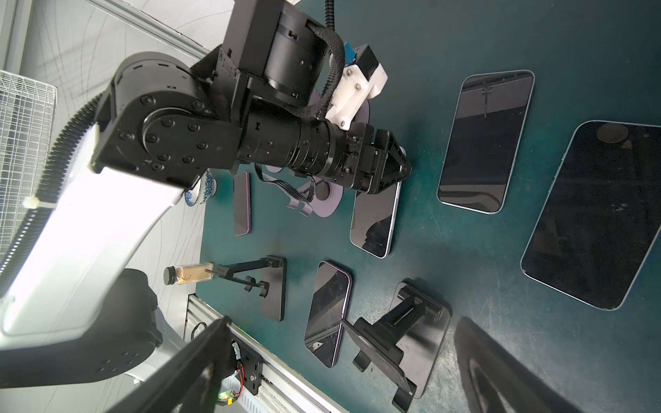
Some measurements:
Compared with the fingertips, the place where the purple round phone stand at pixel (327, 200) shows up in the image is higher.
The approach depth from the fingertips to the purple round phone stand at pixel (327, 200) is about 31.1 cm.
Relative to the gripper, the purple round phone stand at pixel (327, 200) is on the left.
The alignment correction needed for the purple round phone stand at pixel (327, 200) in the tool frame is 2.2 cm to the left and 9.7 cm down.
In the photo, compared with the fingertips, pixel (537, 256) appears higher.
